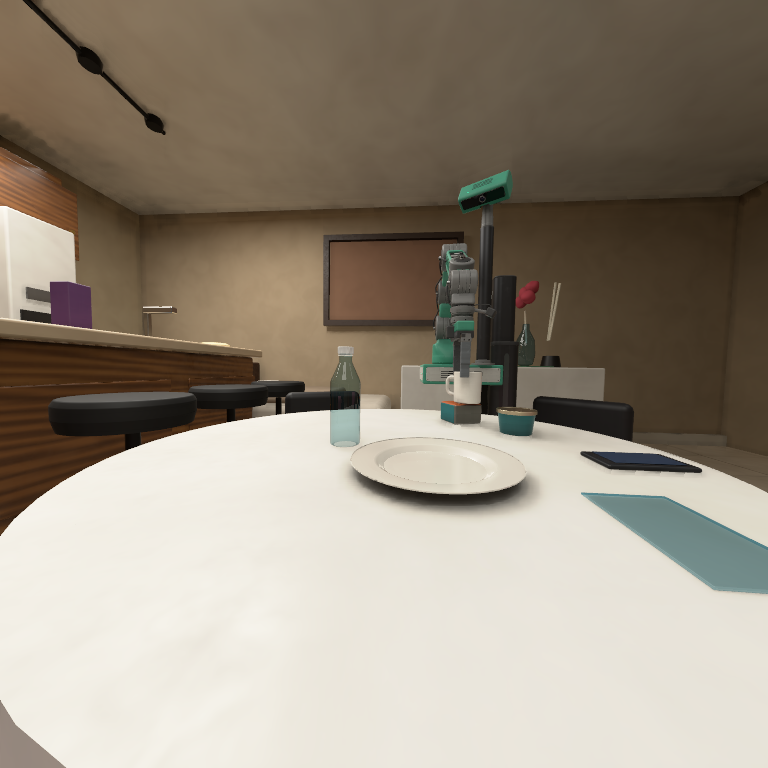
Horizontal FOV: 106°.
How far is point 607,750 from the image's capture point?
0.119m

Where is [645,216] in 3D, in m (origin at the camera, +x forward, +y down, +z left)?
(3.496, -2.047, -3.196)

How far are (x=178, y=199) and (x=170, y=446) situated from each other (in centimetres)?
452.0

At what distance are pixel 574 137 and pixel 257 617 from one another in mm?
3832

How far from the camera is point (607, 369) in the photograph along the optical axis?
3.623 m

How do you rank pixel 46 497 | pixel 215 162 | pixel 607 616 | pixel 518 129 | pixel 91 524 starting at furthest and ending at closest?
pixel 215 162, pixel 518 129, pixel 46 497, pixel 91 524, pixel 607 616

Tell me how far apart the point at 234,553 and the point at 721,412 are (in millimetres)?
5426

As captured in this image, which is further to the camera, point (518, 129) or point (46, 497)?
point (518, 129)

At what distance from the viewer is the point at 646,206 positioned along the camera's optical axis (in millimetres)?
3489

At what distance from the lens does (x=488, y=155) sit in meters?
2.818

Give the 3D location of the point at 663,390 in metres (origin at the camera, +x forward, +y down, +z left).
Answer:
(3.582, 0.081, -3.500)

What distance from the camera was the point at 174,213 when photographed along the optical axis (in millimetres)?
3974

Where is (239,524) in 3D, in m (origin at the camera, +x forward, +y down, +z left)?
(0.285, 0.140, 0.144)

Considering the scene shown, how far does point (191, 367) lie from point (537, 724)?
236.3cm

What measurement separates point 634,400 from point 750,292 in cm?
165.8

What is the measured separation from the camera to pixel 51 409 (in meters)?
0.826

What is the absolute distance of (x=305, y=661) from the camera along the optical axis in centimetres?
15.3

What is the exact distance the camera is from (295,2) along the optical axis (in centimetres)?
165.8

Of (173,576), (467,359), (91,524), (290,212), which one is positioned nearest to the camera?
(173,576)

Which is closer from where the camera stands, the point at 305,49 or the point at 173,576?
the point at 173,576

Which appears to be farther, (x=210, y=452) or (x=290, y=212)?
(x=290, y=212)

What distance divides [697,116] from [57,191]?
5752 millimetres

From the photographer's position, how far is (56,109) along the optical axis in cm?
237.7
